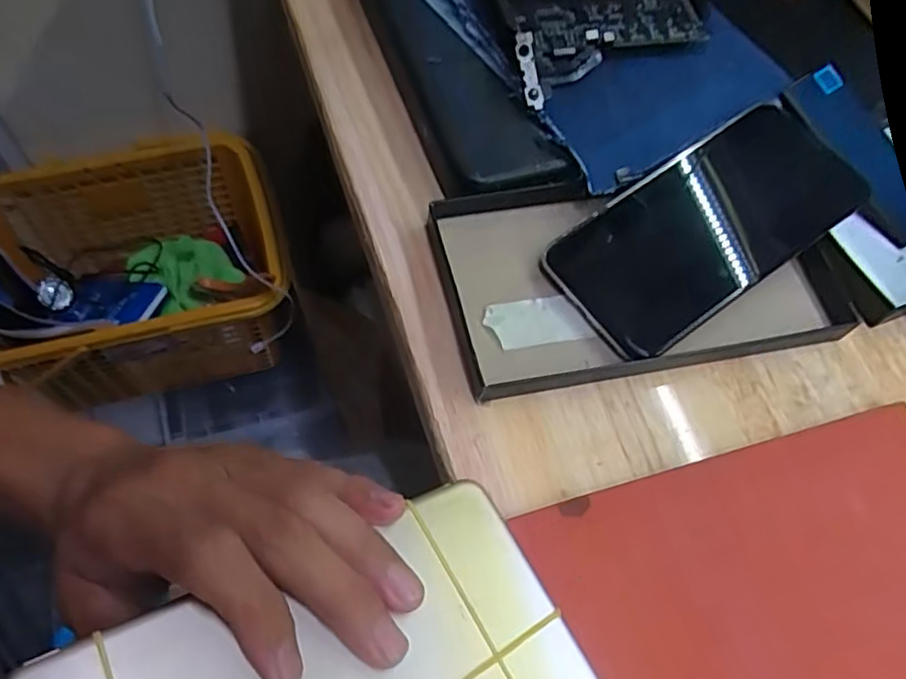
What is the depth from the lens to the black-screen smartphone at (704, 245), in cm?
29.2
